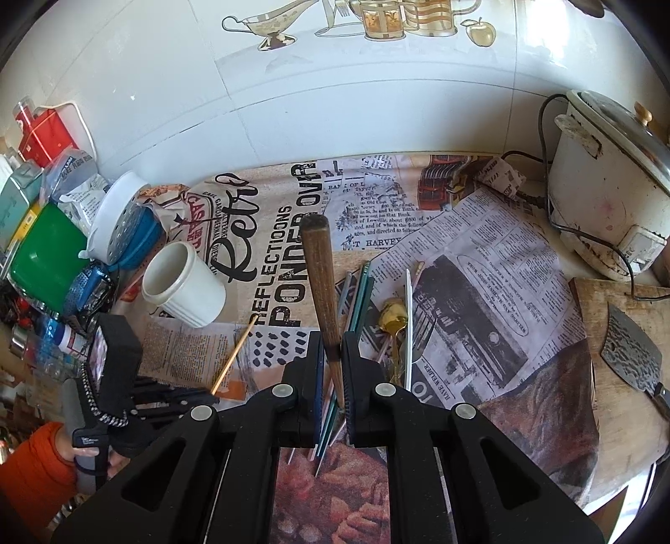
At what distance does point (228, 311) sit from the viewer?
336 mm

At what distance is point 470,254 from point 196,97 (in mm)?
477

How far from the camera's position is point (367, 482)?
193 mm

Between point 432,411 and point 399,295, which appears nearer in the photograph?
point 432,411

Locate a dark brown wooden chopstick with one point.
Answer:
(320, 275)

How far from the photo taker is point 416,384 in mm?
238

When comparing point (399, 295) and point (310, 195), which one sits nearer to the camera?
point (399, 295)

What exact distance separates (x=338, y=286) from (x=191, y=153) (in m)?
0.375

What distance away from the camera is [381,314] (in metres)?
0.286

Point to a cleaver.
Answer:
(632, 351)

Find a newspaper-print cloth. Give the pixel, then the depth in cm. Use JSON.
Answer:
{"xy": [481, 260], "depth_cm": 29.3}

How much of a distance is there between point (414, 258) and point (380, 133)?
21.0 cm

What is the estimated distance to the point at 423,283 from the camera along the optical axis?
0.295 meters

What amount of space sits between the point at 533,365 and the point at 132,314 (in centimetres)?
62.0

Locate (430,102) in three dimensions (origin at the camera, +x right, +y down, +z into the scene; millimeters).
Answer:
(153, -259, 299)

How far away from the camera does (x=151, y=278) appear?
11.36 inches

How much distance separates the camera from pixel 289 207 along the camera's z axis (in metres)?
0.423

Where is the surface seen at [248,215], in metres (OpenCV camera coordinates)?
(-0.140, -0.108, 0.437)

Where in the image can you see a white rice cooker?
(606, 188)

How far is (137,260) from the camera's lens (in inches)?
16.04

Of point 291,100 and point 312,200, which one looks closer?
point 291,100
